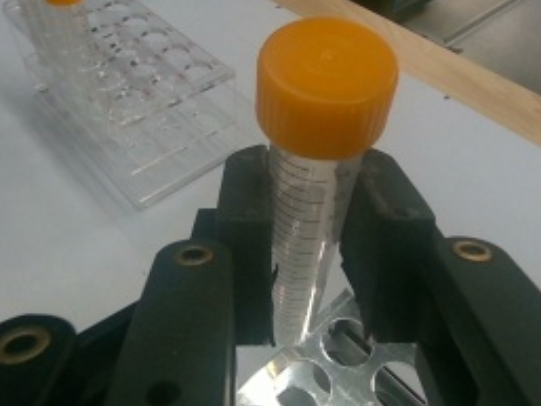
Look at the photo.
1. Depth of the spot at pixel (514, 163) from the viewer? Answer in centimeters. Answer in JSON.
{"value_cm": 34}
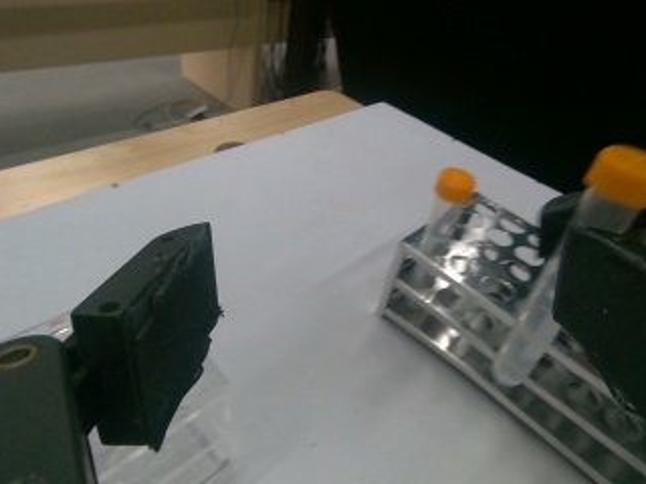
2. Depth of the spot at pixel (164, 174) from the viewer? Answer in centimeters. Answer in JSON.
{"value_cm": 42}
